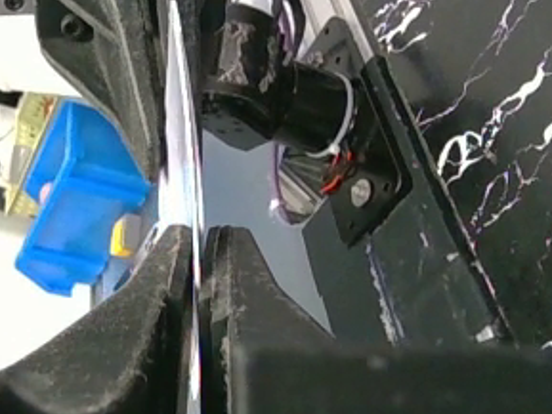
camera range to the spot at (46, 123)	96.9cm.
lens-to-spot at (379, 155) distance	51.2cm.
camera depth of the spot at (249, 39)	47.7cm.
the spot at (318, 195) depth estimate	57.1cm.
